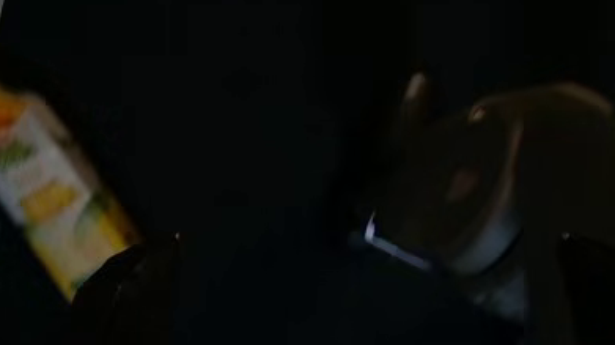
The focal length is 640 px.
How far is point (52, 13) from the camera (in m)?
0.56
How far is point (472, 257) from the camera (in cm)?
28.5
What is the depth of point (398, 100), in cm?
62.2
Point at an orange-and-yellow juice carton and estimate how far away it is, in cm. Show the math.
Location: (40, 191)
Opposite edges: (4, 206), (79, 154)
Size in pixels = sqrt((79 - 4)^2 + (206 - 154)^2) = 91 px
Physical size ≈ 7.5 cm
Depth = focal length * physical size / size in pixels = 640 * 7.5 / 91 = 52.7 cm
